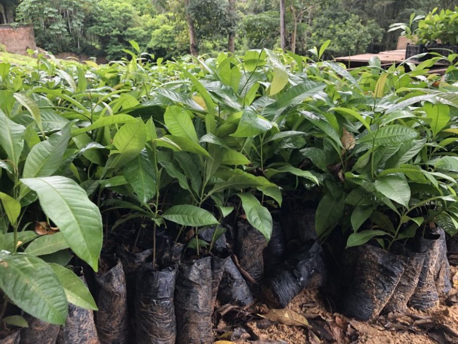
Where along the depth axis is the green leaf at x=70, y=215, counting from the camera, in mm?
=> It's roughly 666 millimetres from the lens.
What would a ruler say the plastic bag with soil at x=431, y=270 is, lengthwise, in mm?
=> Estimated 180 millimetres.
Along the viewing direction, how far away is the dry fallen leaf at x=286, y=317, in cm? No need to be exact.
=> It's about 111 centimetres away.
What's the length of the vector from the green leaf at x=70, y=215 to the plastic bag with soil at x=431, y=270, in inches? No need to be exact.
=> Just about 33 inches.
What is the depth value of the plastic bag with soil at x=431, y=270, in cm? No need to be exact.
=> The camera is 117 centimetres from the plastic bag with soil at x=431, y=270.
